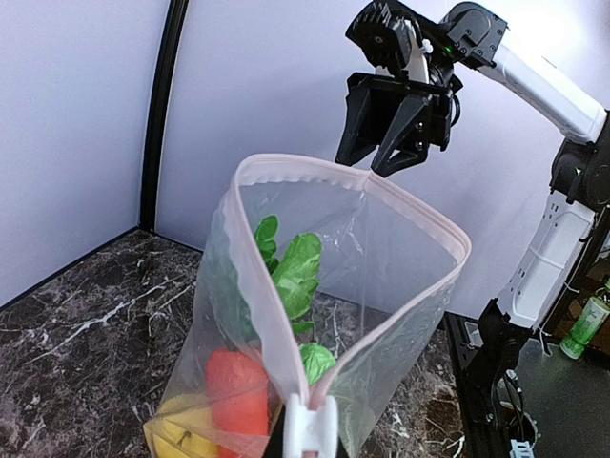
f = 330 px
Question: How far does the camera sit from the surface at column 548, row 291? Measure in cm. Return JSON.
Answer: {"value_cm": 36.6}

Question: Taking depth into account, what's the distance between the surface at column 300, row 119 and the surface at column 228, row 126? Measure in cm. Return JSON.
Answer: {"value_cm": 15.4}

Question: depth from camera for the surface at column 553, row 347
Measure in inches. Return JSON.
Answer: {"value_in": 23.1}

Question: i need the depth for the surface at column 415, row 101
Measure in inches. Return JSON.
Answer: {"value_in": 9.6}

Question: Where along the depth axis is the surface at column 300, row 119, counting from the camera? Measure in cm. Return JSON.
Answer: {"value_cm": 61.0}

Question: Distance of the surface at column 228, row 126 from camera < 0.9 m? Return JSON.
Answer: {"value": true}

